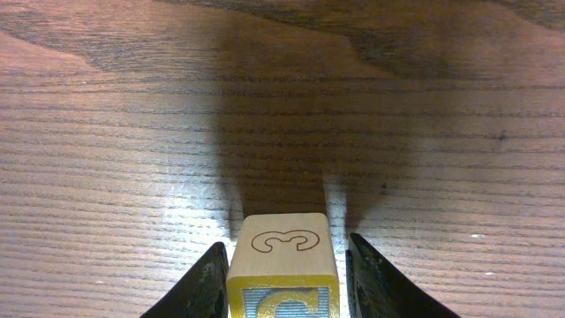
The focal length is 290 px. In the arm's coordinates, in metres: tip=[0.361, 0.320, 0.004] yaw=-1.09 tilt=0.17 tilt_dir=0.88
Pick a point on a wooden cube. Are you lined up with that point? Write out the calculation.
Wooden cube: pixel (282, 256)
Spot straight below the gripper: (279, 262)
Error right in the image ≈ 0.002 m
Error up in the image ≈ 0.011 m
Image right, in the arm's axes = (cos(yaw), sin(yaw)) = (cos(-1.09), sin(-1.09)) = (0.462, -0.887)
Image up, in the arm's axes = (-sin(yaw), cos(yaw)) = (0.887, 0.462)
Move = error right * image right + error up * image up = 0.002 * (0.462, -0.887) + 0.011 * (0.887, 0.462) = (0.011, 0.003) m
Goal = tip + move = (0.361, 0.320) + (0.011, 0.003) = (0.372, 0.323) m
Length of the move = sqrt(0.011^2 + 0.003^2) = 0.011 m
Lined up (within 0.02 m)? 0.011 < 0.02, so yes
